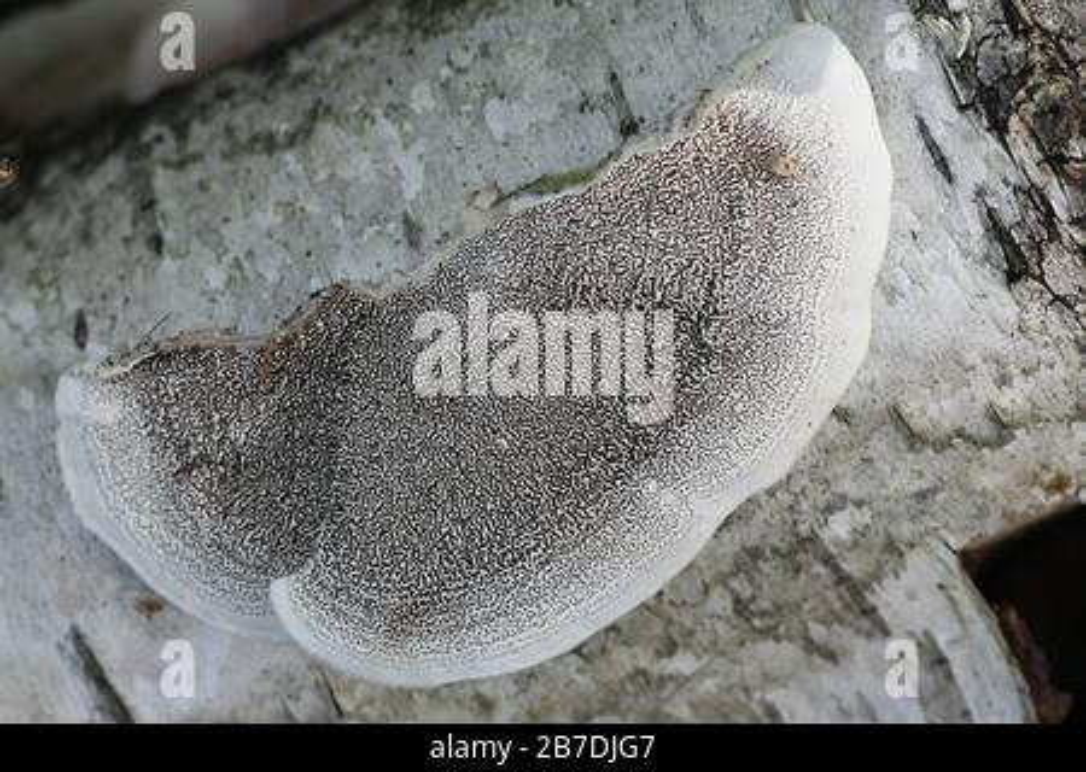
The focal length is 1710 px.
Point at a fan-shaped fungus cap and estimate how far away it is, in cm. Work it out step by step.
Pixel: (515, 466)
Endpoints: (153, 582), (884, 206)
Apparent span = √((884 − 153)² + (582 − 206)²) = 822 px
True span ≈ 7.7 cm
Distance = focal length × true span ÷ apparent span = 1710 × 7.7 ÷ 822 = 16.0 cm
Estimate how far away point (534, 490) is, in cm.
16.0
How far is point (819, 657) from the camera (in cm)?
17.0
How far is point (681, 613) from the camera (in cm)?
16.9
